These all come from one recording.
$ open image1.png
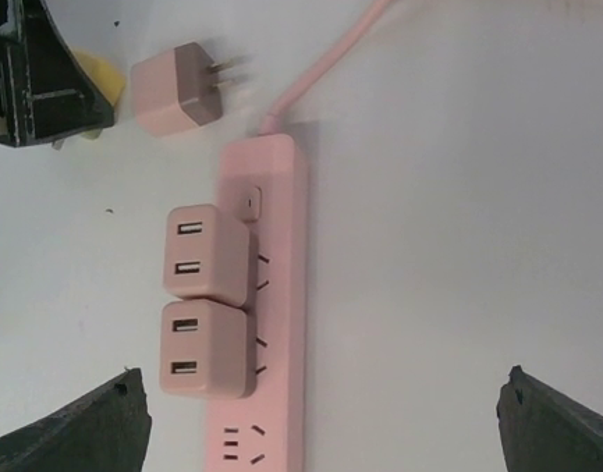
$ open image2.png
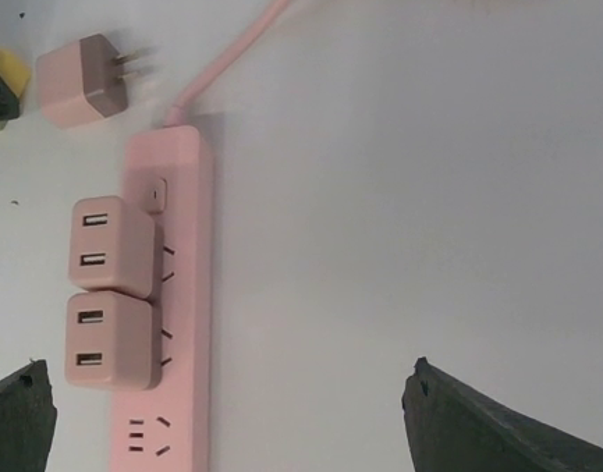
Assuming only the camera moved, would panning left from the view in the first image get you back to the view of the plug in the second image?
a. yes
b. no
b
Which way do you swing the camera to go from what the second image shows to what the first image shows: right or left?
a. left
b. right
a
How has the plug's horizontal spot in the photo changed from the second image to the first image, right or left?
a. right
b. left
a
